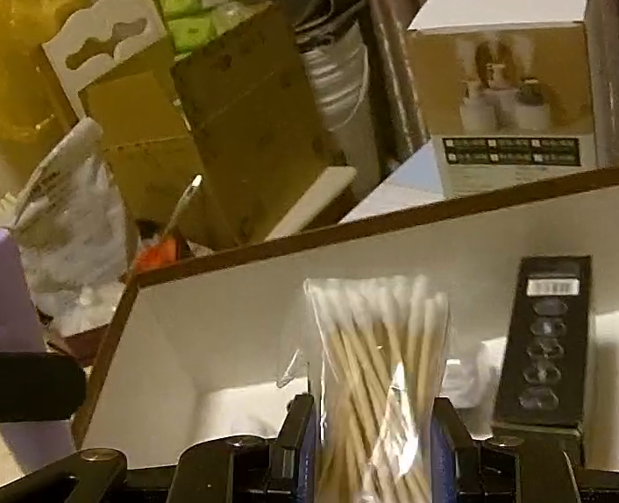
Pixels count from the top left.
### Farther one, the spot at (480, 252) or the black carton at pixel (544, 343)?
The spot at (480, 252)

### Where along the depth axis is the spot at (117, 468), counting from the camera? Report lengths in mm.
Roughly 90mm

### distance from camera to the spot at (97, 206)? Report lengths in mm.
Roughly 1108mm

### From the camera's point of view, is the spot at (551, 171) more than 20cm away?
Yes

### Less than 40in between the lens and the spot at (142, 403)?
Yes

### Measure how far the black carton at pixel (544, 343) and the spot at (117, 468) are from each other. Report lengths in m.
Roughly 0.262m

